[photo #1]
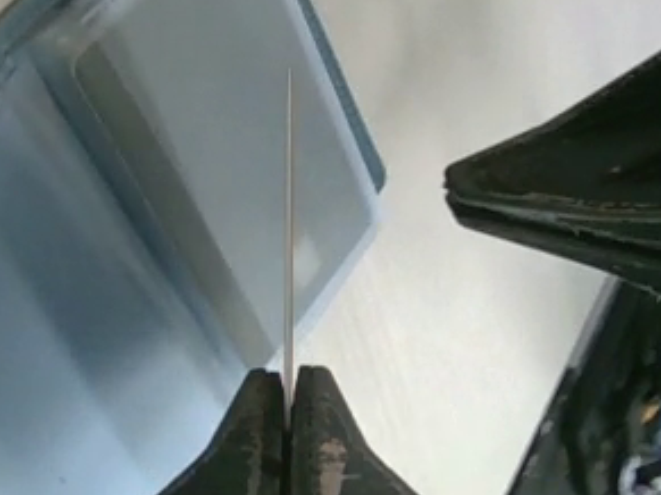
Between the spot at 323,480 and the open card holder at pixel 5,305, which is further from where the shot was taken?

The open card holder at pixel 5,305 lies farther out.

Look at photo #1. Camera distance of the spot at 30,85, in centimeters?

16.6 cm or so.

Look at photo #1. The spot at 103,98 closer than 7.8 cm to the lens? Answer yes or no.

no

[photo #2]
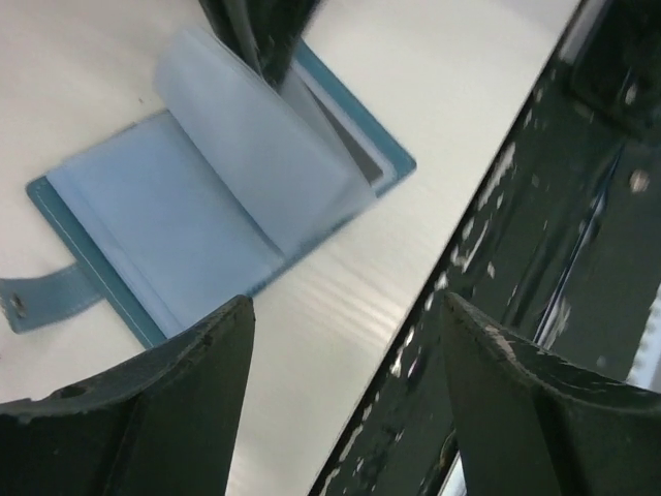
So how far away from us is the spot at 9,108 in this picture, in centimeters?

Its depth is about 22.0 cm.

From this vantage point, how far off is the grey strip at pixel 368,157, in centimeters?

23.1 cm.

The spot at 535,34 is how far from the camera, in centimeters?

28.0 cm from the camera.

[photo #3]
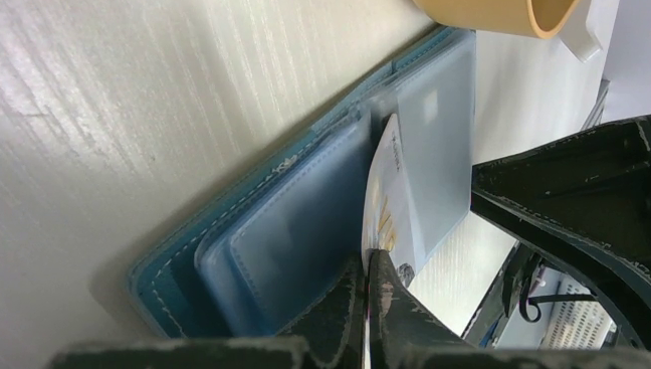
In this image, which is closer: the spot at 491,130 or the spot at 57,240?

It looks like the spot at 57,240 is nearer.

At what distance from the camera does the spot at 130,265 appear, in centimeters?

It's about 9.2 cm away.

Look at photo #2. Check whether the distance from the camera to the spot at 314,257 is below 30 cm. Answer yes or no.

yes

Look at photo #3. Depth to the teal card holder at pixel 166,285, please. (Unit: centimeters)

Close to 9.2 cm.

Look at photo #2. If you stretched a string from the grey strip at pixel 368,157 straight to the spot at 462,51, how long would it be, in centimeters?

That's roughly 10.2 cm.

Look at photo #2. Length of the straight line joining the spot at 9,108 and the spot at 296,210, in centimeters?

15.1 cm or so.

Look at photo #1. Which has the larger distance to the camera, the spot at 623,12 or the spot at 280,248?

The spot at 623,12 lies farther out.

